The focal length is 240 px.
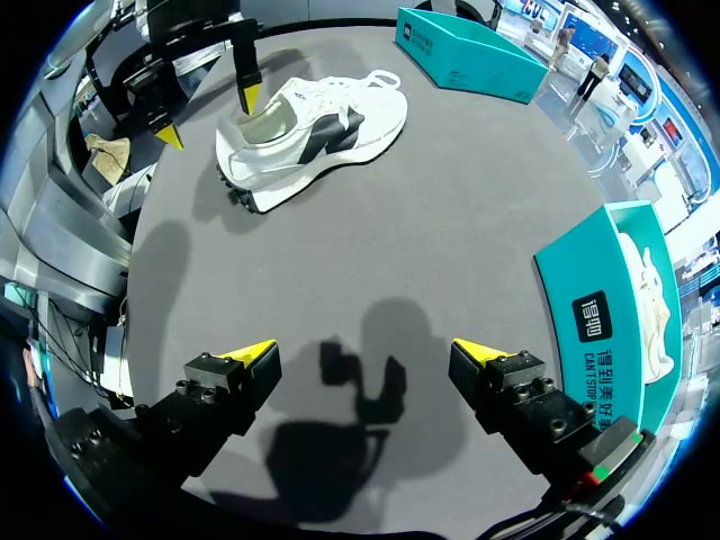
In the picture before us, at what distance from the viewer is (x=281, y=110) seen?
223 mm

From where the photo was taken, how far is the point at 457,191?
0.305 metres

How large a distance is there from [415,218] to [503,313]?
0.523 feet

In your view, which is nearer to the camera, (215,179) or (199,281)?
(199,281)

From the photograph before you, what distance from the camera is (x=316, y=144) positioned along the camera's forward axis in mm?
245

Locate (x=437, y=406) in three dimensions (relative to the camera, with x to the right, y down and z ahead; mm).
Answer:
(76, 155, 209)

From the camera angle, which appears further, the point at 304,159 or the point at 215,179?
the point at 215,179

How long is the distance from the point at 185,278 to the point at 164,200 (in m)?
0.165

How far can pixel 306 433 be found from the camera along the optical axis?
19.3 centimetres

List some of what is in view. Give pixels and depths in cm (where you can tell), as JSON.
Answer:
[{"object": "shoe", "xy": [321, 118], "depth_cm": 23.1}, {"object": "shoebox", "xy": [591, 305]}]

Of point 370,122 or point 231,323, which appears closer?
point 231,323

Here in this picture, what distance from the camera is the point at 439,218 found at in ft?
0.943

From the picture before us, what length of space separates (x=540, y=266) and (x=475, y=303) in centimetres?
12.1

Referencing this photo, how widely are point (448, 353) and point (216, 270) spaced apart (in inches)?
11.22

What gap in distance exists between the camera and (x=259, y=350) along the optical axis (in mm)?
91

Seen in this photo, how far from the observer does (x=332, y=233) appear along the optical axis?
274 millimetres

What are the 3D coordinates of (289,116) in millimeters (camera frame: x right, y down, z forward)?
(-85, -161, 224)

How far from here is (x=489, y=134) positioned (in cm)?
36.2
